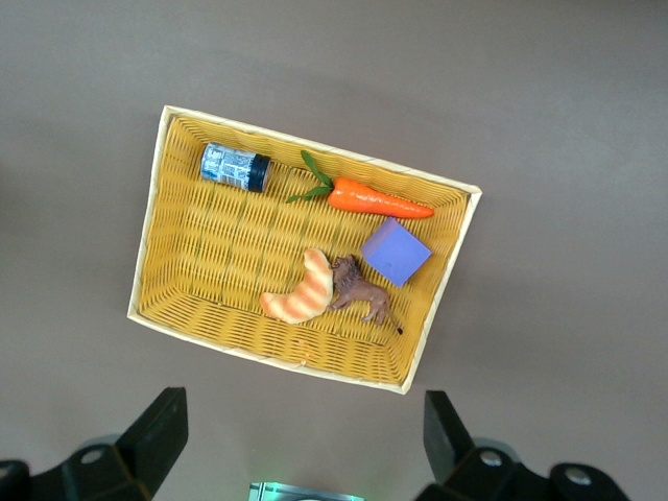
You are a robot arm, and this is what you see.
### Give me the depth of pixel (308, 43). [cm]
Approximately 50.8cm

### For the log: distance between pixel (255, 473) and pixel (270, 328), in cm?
Approximately 26.0cm

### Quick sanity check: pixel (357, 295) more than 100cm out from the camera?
No

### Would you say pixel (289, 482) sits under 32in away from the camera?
Yes

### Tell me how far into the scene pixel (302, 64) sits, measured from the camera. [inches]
Approximately 20.2in

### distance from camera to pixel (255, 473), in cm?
Approximately 64.4cm

